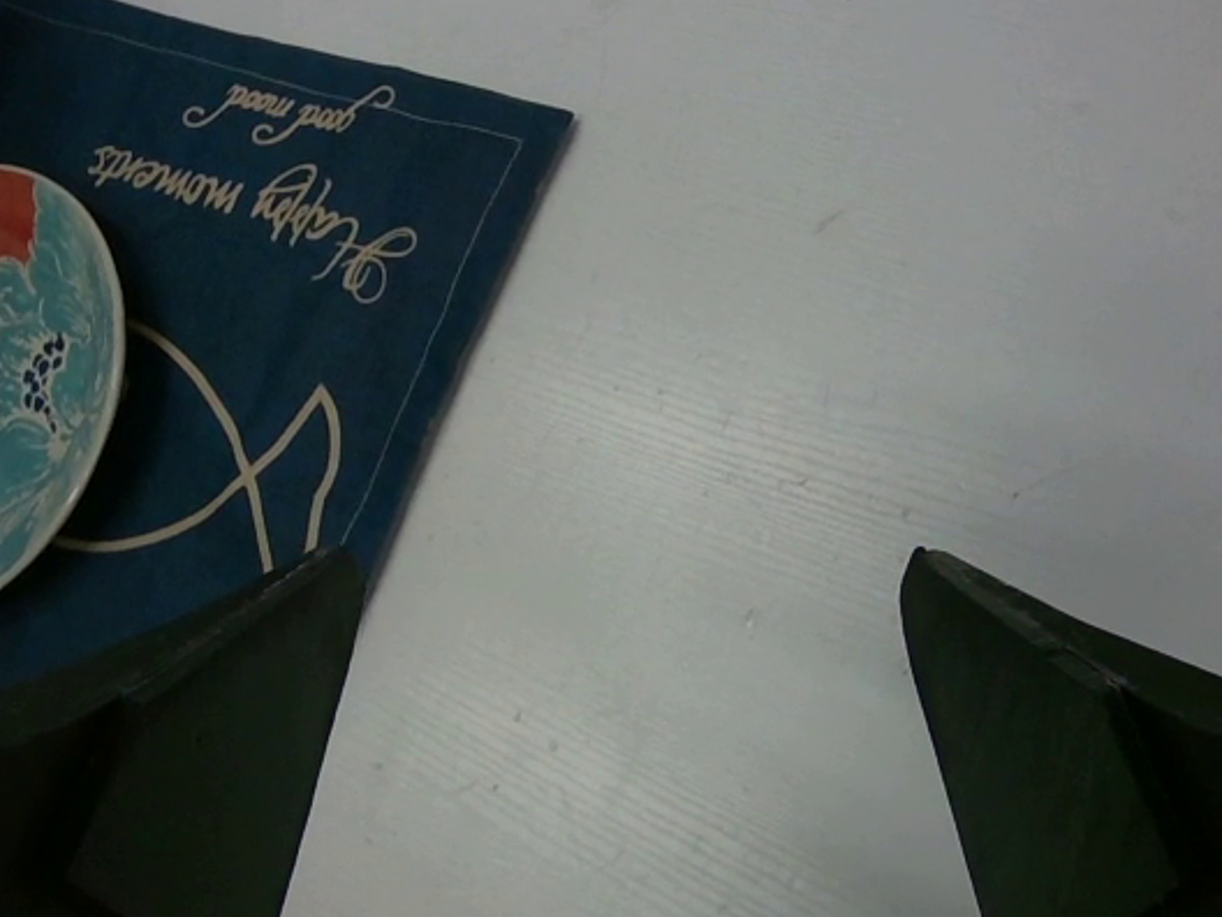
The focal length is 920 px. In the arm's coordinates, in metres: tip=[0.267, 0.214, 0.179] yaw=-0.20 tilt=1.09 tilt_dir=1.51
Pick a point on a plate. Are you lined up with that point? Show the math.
Plate: at (8, 297)
Going straight down, the gripper lands at: (770, 605)
Error right in the image ≈ -0.352 m
Error up in the image ≈ 0.148 m
Image right, in the arm's axes = (cos(yaw), sin(yaw)) = (cos(-0.20), sin(-0.20)) = (0.980, -0.199)
Image up, in the arm's axes = (-sin(yaw), cos(yaw)) = (0.199, 0.980)
Move = error right × image right + error up × image up = -0.352 × (0.980, -0.199) + 0.148 × (0.199, 0.980) = (-0.316, 0.215) m
Target = tip + move = (0.267, 0.214) + (-0.316, 0.215) = (-0.049, 0.429) m
Length of the move = √((-0.316)² + 0.215²) = 0.382 m
Lined up (within 0.02 m)? 0.382 ≥ 0.02, so no
